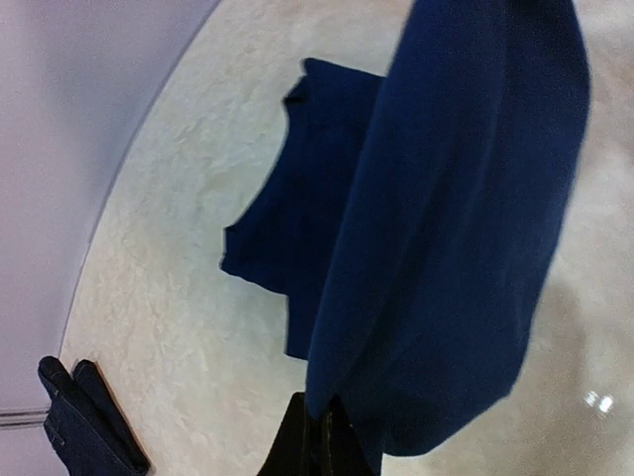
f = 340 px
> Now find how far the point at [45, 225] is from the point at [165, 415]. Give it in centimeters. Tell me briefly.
About 34 cm, straight-line.
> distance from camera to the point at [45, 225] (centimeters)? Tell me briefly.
I'd estimate 40 cm.
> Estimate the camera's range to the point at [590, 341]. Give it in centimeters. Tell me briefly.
17 cm.
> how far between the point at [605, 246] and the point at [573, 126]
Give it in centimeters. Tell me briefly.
Straight line: 9 cm.
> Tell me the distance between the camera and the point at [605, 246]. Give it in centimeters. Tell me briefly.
Depth: 17 cm.
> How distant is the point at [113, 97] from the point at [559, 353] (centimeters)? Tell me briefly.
About 59 cm apart.
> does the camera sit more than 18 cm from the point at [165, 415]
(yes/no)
yes
